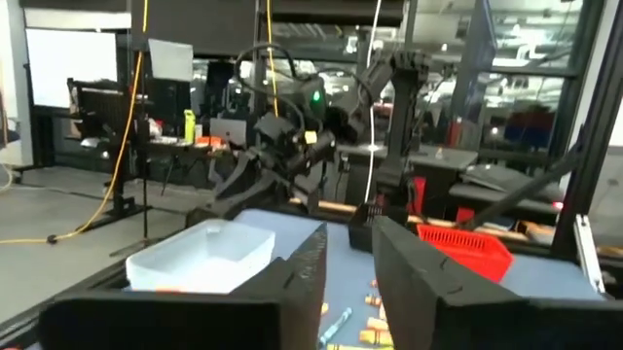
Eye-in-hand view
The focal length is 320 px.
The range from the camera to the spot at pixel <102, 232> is 248.0 centimeters.
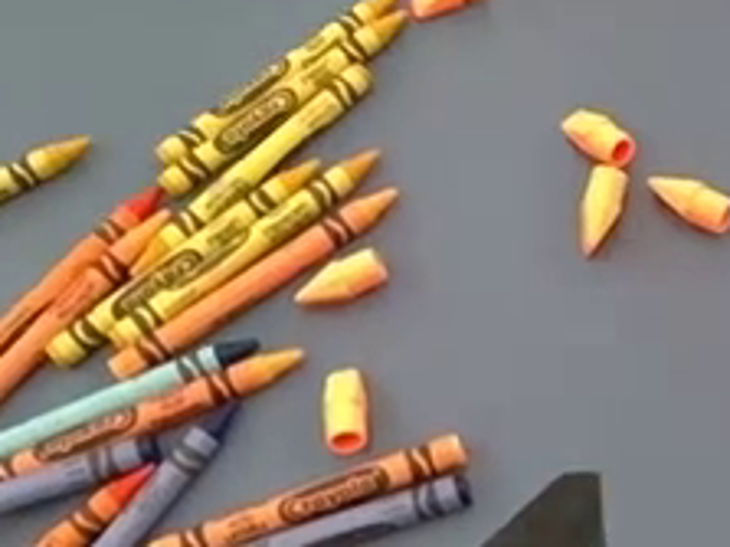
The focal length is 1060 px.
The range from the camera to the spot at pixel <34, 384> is 32.2 centimeters.
